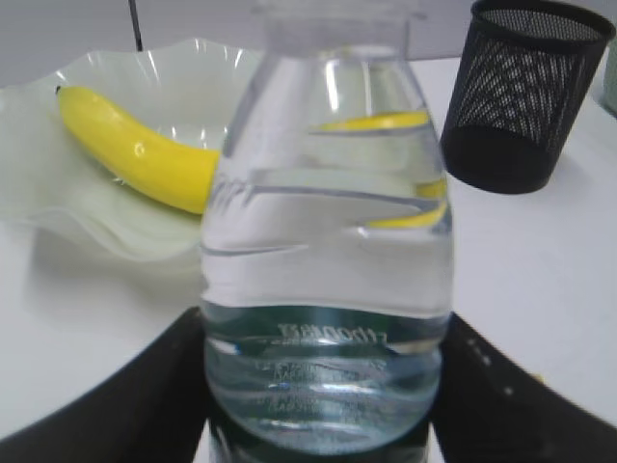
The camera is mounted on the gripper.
Between the pen holder at (525, 96) and the plate at (58, 213), the nearer to the camera turns out to be the plate.
The actual distance between point (31, 117) and point (66, 394) is close to 7 in.
The picture puts point (31, 117) at a depth of 11 in.
From the lens, point (76, 241) is about 10 in away.
